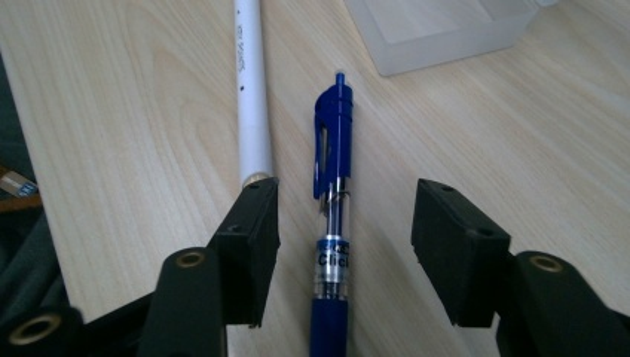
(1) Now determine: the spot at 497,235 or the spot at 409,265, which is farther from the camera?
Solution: spot at 409,265
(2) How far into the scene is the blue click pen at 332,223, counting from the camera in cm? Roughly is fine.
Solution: 11
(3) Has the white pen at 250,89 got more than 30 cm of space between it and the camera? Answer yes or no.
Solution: no
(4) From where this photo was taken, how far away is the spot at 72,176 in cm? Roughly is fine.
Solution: 14
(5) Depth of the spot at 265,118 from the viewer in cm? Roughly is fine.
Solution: 13
